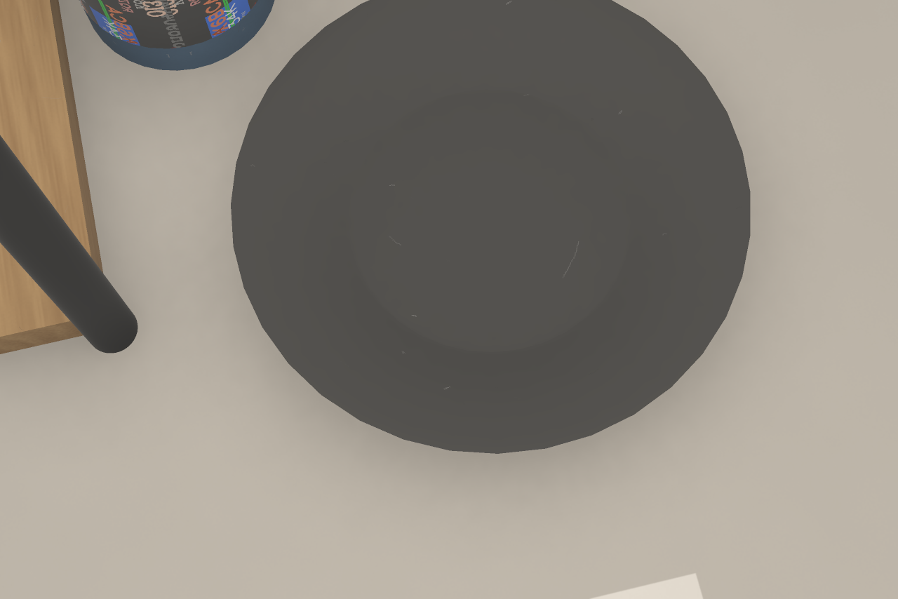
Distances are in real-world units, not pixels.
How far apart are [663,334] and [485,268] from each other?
2.34 inches

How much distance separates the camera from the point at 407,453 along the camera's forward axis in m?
0.418

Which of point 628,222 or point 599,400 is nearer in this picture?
point 599,400

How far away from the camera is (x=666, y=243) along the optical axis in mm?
428

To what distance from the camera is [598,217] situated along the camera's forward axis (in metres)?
0.437

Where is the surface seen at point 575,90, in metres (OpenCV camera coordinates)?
(0.041, -0.068, 0.448)

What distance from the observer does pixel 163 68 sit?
45.9 cm

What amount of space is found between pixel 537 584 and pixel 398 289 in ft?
0.326

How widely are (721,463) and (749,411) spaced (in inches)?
0.74

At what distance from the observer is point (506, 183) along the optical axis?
441mm

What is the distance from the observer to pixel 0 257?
1.391 ft

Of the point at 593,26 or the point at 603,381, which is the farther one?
the point at 593,26

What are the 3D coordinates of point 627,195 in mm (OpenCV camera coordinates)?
(57, -33, 439)

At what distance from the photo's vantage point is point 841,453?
1.364 ft

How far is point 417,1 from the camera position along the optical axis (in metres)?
0.447

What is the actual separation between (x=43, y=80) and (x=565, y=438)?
20.2 centimetres

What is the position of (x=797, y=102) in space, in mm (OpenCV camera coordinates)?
(114, -64, 453)

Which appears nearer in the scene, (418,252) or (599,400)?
(599,400)

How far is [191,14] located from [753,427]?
0.703 ft

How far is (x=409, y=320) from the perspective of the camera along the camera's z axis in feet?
1.401

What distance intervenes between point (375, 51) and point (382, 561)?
162 mm
